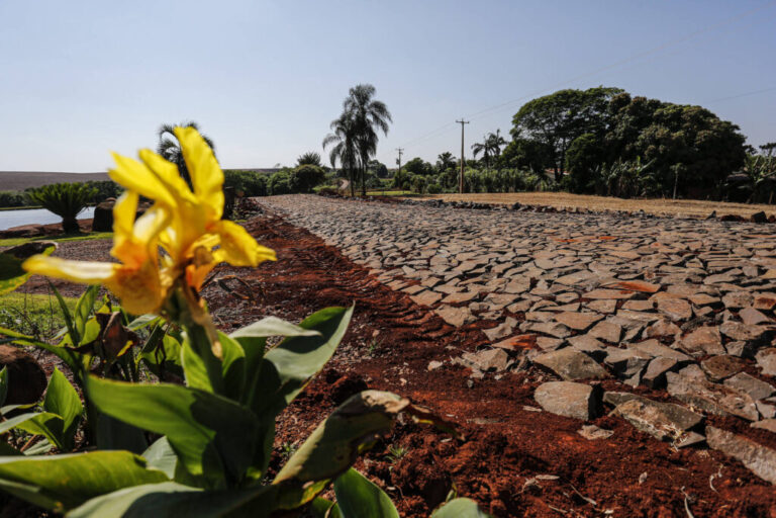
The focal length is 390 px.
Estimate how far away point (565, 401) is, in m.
2.016
